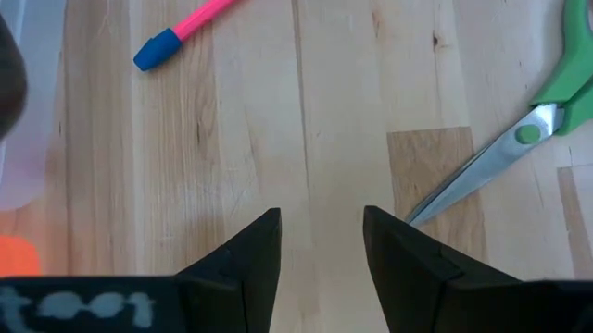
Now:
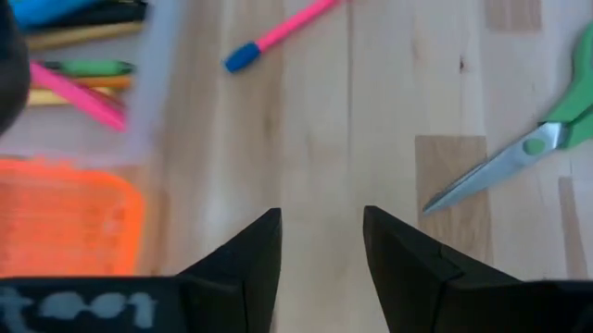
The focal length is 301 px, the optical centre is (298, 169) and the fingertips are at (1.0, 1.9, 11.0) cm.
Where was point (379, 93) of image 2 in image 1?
[338, 84]
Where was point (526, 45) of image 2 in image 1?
[508, 13]
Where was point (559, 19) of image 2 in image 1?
out of view
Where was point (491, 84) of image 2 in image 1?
[472, 63]
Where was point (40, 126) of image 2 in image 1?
out of view
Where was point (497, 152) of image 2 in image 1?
[485, 144]
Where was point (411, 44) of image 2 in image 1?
[373, 18]
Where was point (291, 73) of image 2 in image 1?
[225, 66]
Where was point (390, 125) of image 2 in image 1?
[355, 122]
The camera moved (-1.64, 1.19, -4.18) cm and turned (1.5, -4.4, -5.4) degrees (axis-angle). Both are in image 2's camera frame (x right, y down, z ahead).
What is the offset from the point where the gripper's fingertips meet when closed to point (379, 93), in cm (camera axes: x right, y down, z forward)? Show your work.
Same point in image 1: (338, 84)
Lens distortion: small
Corrected for the turn = (338, 84) rotated by (-1.5, 4.4, 5.4) degrees = (369, 97)
Shift in x = 369 − 379 = -10 px
Pixels from centre = 369 − 298 = 71 px
Depth = (focal length × move right − pixels from centre × move ahead) ÷ shift = (301 × (-1.64) − 71 × (-4.18)) ÷ (-10) = (-493.64 − (-296.78)) ÷ (-10) = -196.86 ÷ (-10) = 19.7 cm
Right of the camera = (x − centre x) × depth ÷ focal length = (379 − 298) × 19.7 ÷ 301 = 5.3 cm
Down from the camera = (y − centre y) × depth ÷ focal length = (93 − 169) × 19.7 ÷ 301 = -5.0 cm
Offset = (right, down, depth) − fingertips = (5.3, -5.0, 19.7) − (1.0, 1.9, 11.0) = (4.3, -6.9, 8.7) cm
Between the fingers? no
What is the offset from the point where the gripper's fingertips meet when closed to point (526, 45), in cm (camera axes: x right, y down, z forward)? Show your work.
Same point in image 1: (508, 13)
Lens distortion: small
Corrected for the turn = (508, 13) rotated by (-1.5, 4.4, 5.4) degrees = (556, 36)
Shift in x = 556 − 526 = 30 px
Pixels from centre = 556 − 298 = 258 px
Depth = (focal length × move right − pixels from centre × move ahead) ÷ shift = (301 × (-1.64) − 258 × (-4.18)) ÷ 30 = (-493.64 − (-1078.44)) ÷ 30 = 584.8 ÷ 30 = 19.5 cm
Right of the camera ≈ 15.0 cm
Down from the camera ≈ -8.2 cm
Offset = (right, down, depth) − fingertips = (15.0, -8.2, 19.5) − (1.0, 1.9, 11.0) = (14.0, -10.1, 8.5) cm
Between the fingers? no
